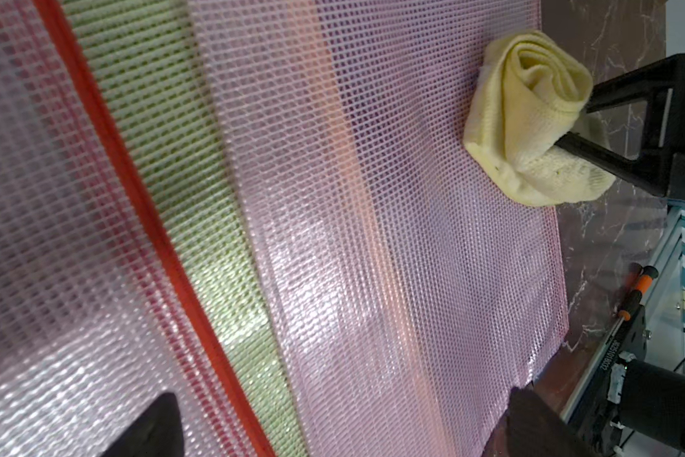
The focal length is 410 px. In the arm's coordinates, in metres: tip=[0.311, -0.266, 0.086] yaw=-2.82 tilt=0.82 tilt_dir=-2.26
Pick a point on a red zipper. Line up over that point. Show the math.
Red zipper: at (249, 422)
Spot straight below the gripper: (216, 317)
Error right in the picture ≈ 0.013 m
Error up in the picture ≈ -0.041 m
Picture right, in the arm's axes = (cos(yaw), sin(yaw)) = (cos(-2.82), sin(-2.82)) = (-0.949, -0.316)
Picture up, in the arm's axes = (-sin(yaw), cos(yaw)) = (0.316, -0.949)
Move = error right · picture right + error up · picture up = 0.013 · (-0.949, -0.316) + (-0.041) · (0.316, -0.949) = (-0.025, 0.035) m
Target = tip + move = (0.311, -0.266) + (-0.025, 0.035) = (0.286, -0.231) m
Distance to move = √((-0.025)² + 0.035²) = 0.043 m
Lined up to begin with (within 0.02 m)? 0.043 ≥ 0.02, so no
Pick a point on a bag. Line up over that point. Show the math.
Bag: at (362, 61)
Spot straight below the gripper: (216, 317)
Error right in the picture ≈ 0.066 m
Error up in the picture ≈ 0.089 m
Picture right, in the arm's axes = (cos(yaw), sin(yaw)) = (cos(-2.82), sin(-2.82)) = (-0.949, -0.316)
Picture up, in the arm's axes = (-sin(yaw), cos(yaw)) = (0.316, -0.949)
Move = error right · picture right + error up · picture up = 0.066 · (-0.949, -0.316) + 0.089 · (0.316, -0.949) = (-0.035, -0.105) m
Target = tip + move = (0.311, -0.266) + (-0.035, -0.105) = (0.276, -0.371) m
Distance to move = √((-0.035)² + (-0.105)²) = 0.111 m
Lined up to begin with (within 0.02 m)? 0.111 ≥ 0.02, so no
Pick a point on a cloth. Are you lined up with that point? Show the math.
Cloth: at (529, 118)
Spot straight below the gripper: (216, 317)
Error right in the picture ≈ 0.156 m
Error up in the picture ≈ 0.068 m
Picture right, in the arm's axes = (cos(yaw), sin(yaw)) = (cos(-2.82), sin(-2.82)) = (-0.949, -0.316)
Picture up, in the arm's axes = (-sin(yaw), cos(yaw)) = (0.316, -0.949)
Move = error right · picture right + error up · picture up = 0.156 · (-0.949, -0.316) + 0.068 · (0.316, -0.949) = (-0.127, -0.114) m
Target = tip + move = (0.311, -0.266) + (-0.127, -0.114) = (0.184, -0.380) m
Distance to move = √((-0.127)² + (-0.114)²) = 0.171 m
Lined up (within 0.02 m)? 0.171 ≥ 0.02, so no
